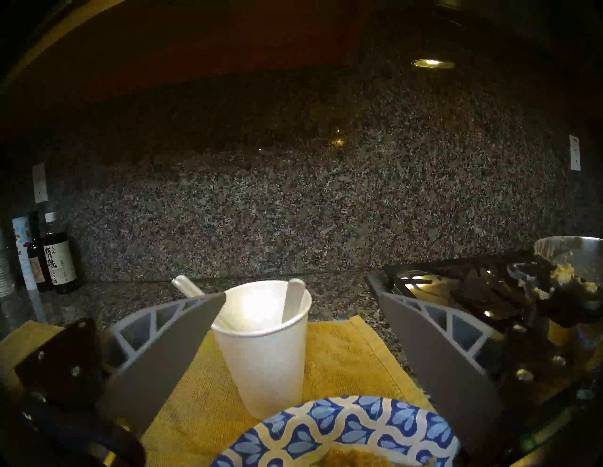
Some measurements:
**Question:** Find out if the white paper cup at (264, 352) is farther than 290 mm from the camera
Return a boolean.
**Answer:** false

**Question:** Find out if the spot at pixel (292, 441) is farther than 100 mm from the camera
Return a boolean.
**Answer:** true

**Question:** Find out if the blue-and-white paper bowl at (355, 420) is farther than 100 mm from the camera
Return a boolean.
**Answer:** true

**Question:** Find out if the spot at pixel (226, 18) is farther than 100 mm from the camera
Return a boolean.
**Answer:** true

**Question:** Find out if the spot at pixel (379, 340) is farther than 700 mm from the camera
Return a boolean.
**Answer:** false

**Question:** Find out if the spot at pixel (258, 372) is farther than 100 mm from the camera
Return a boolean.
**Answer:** true

